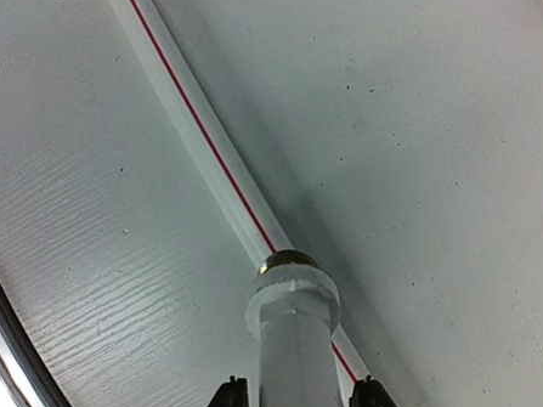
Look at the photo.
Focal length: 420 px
The 3D distance between the surface at (394, 84) and the white plastic faucet seen at (295, 361) comes to 0.248 metres.
The camera is separated from the white plastic faucet seen at (295, 361) by 0.094 metres.
The z-distance from the camera to the surface at (311, 23) is 0.285 metres.
From the viewpoint of this photo, the surface at (391, 32) is 0.295 metres away.
The surface at (309, 231) lies at roughly 0.271 metres from the camera.
Measured point to point, the surface at (241, 194) and the surface at (12, 278) are 0.166 metres apart.
